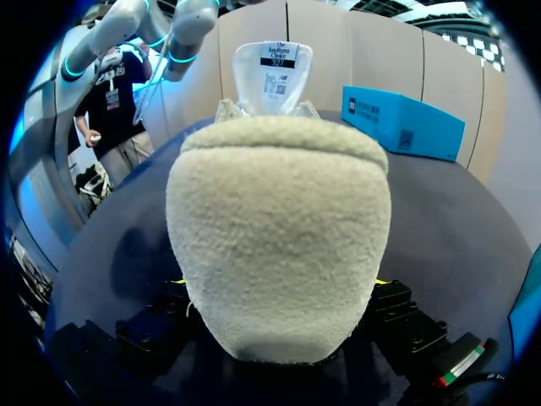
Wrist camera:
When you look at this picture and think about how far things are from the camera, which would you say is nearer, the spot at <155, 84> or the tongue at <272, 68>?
It looks like the tongue at <272, 68> is nearer.

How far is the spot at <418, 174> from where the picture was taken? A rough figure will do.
Depth: 0.27 m.

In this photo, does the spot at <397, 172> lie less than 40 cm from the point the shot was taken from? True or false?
true

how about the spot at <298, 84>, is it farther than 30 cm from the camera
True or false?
false

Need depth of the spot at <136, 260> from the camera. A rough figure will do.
Looks like 0.14 m.

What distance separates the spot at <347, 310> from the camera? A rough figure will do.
Looks like 0.05 m.

